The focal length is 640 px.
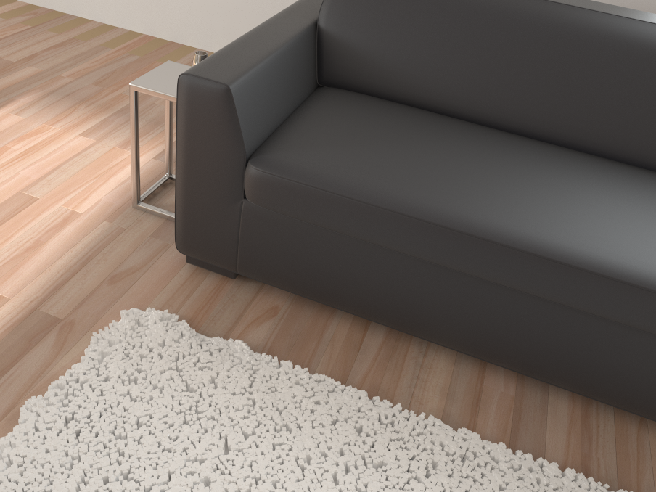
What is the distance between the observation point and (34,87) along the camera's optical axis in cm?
279

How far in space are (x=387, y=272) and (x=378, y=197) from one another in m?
0.23

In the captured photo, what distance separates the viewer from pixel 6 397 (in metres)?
1.56

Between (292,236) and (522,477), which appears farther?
(292,236)

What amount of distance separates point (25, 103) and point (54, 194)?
72cm

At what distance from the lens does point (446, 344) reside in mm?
1794

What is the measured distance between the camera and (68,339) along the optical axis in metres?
1.72

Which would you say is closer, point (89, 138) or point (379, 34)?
point (379, 34)

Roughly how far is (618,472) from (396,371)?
0.58 m

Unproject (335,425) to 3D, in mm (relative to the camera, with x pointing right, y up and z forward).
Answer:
(18, -421, 1588)

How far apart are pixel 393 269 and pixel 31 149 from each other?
153 centimetres

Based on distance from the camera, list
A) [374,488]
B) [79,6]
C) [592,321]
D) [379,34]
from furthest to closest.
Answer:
1. [79,6]
2. [379,34]
3. [592,321]
4. [374,488]

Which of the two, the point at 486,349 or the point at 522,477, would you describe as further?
the point at 486,349

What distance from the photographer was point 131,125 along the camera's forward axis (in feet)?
6.54

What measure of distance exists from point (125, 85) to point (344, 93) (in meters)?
1.35

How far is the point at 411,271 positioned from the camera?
1691mm

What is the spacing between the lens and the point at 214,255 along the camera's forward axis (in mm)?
1903

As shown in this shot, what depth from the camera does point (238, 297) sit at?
1.92 metres

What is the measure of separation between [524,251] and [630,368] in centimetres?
41

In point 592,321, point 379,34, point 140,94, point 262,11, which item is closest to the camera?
point 592,321

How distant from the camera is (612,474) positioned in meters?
1.63

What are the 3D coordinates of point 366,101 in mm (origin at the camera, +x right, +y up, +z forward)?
(125, 459, 2003)

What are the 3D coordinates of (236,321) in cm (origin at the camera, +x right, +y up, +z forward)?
(-26, -21, 185)
